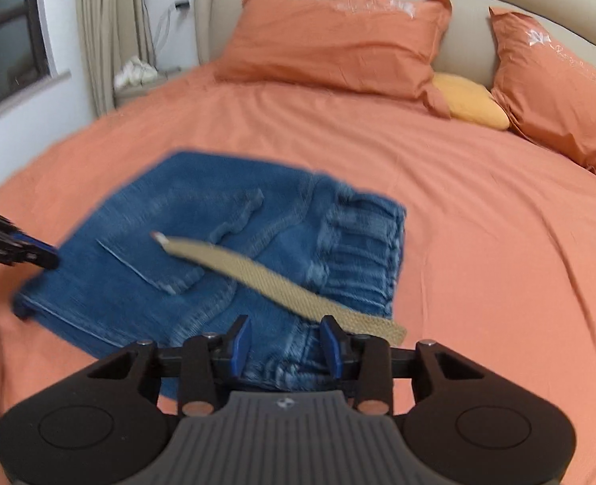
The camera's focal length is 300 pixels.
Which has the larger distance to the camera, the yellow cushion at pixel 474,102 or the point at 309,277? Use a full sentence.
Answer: Measured from the camera, the farther of the yellow cushion at pixel 474,102 and the point at 309,277 is the yellow cushion at pixel 474,102.
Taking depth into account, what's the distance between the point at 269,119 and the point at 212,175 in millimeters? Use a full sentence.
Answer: The 3D distance between the point at 269,119 and the point at 212,175 comes to 281 mm.
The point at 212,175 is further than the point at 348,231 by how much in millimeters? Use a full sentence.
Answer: In this image, the point at 212,175 is behind the point at 348,231 by roughly 86 mm.
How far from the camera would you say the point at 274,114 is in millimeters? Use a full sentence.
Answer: From where the picture was taken, the point at 274,114 is about 561 mm away.
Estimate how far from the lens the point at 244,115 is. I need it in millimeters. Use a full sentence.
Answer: Measured from the camera, the point at 244,115 is 564 mm away.
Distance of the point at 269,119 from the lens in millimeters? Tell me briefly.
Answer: The point at 269,119 is at a depth of 542 mm.
